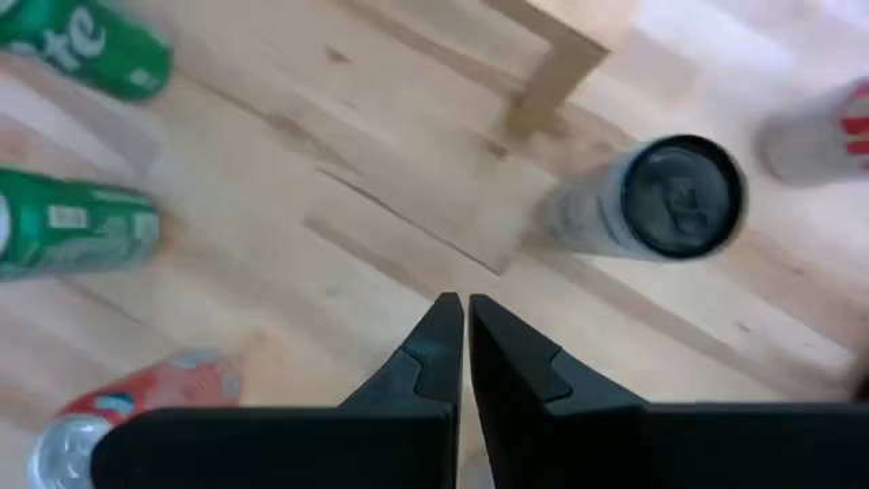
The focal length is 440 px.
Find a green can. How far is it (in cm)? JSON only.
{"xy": [79, 226], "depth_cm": 26.3}
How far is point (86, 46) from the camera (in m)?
0.27
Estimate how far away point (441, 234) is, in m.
0.34
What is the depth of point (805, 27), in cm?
33.7
